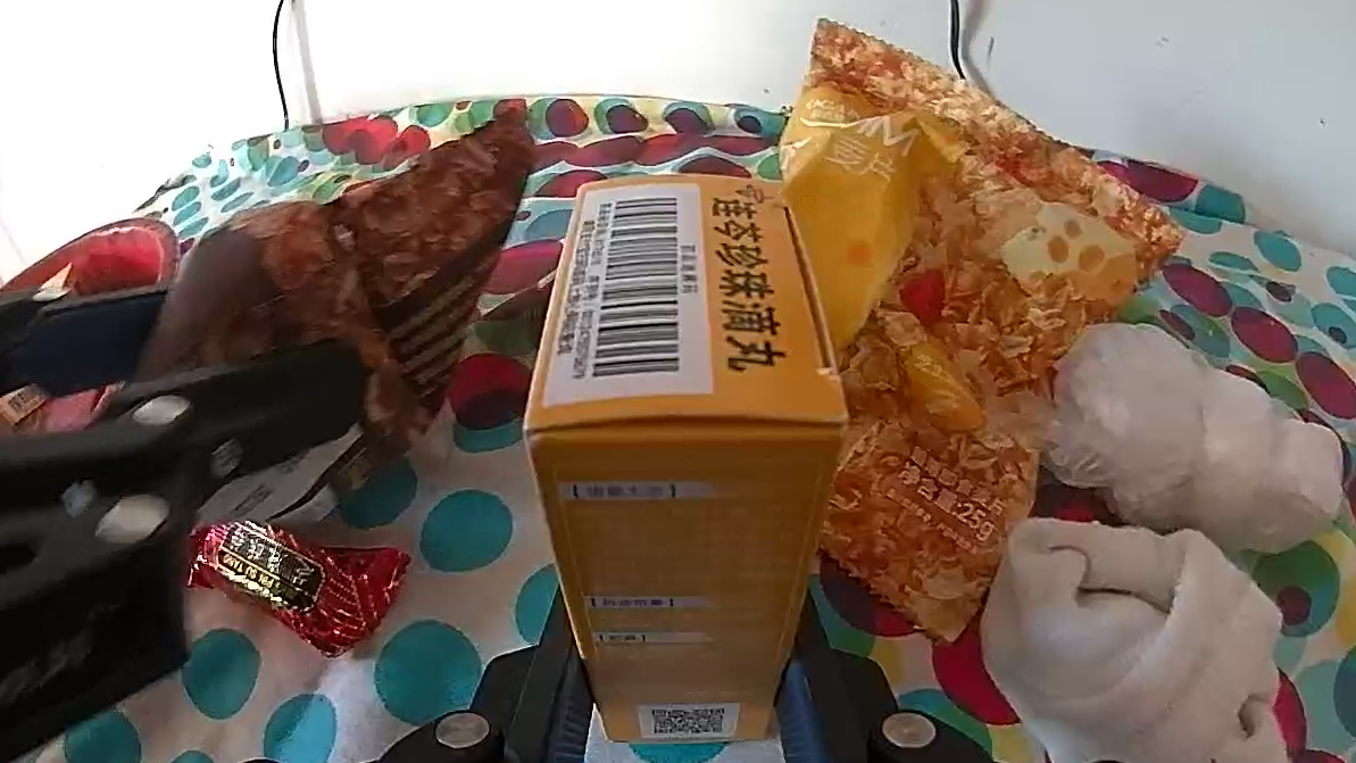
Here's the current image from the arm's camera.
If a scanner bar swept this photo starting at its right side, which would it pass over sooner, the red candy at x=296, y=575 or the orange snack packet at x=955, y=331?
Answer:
the orange snack packet
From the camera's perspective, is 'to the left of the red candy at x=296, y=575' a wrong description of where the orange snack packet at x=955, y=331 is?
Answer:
yes
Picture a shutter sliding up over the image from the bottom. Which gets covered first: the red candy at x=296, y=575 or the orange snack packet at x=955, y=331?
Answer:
the red candy
